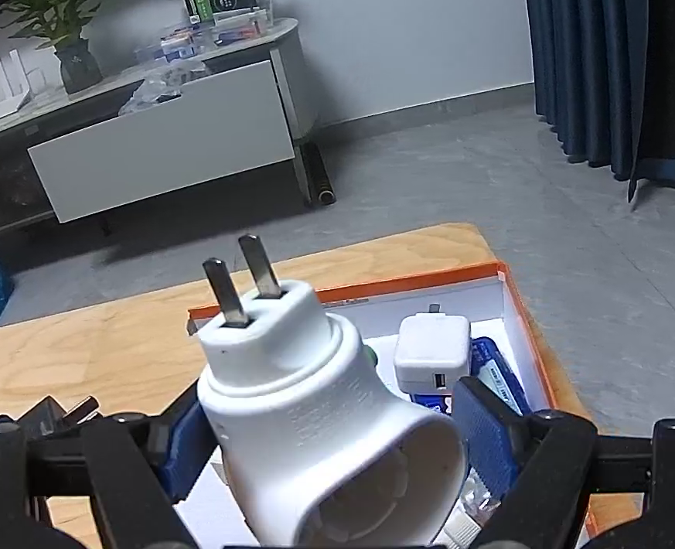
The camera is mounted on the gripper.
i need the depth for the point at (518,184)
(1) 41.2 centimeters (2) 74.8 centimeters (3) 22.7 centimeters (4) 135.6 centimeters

(4)

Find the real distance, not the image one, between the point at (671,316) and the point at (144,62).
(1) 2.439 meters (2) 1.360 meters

(2)

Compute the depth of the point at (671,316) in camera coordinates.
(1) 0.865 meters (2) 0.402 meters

(1)

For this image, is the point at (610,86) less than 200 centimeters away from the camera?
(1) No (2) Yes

(2)

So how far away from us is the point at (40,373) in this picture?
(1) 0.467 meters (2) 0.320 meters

(1)

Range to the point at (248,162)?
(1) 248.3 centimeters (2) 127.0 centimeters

(2)

